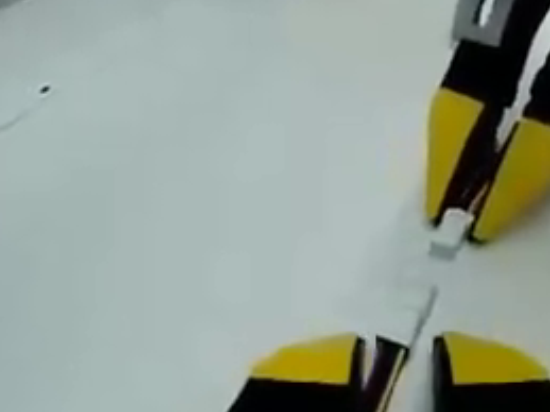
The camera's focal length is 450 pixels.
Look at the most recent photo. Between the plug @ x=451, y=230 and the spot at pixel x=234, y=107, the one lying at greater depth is the spot at pixel x=234, y=107.
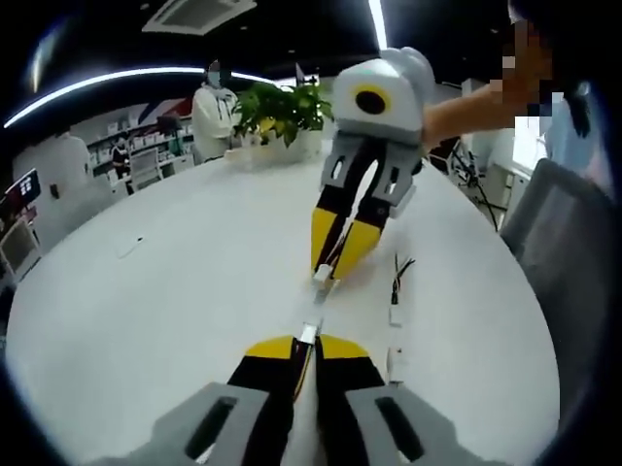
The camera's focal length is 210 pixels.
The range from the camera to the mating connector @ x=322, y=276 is 15.3 centimeters.
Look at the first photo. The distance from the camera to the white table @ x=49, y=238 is 19.5 centimeters.
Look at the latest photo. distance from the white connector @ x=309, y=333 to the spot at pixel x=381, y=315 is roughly 6.3 centimeters
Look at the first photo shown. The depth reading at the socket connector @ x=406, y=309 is 13.6 centimeters.
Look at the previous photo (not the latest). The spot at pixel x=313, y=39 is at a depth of 32.1 centimeters.
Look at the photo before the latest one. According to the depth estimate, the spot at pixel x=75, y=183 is 22.6 centimeters from the camera.
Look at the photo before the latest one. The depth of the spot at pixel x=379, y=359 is 12.5 centimeters.
